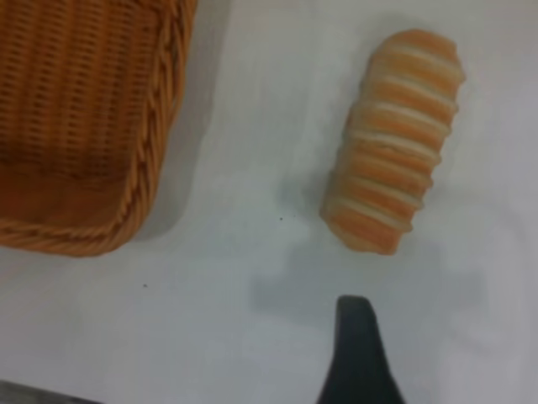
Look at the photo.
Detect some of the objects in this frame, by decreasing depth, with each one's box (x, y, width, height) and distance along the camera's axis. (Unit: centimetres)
- brown wicker basket: [0, 0, 197, 256]; 34.4 cm
- bread roll: [322, 29, 143, 226]; 31.0 cm

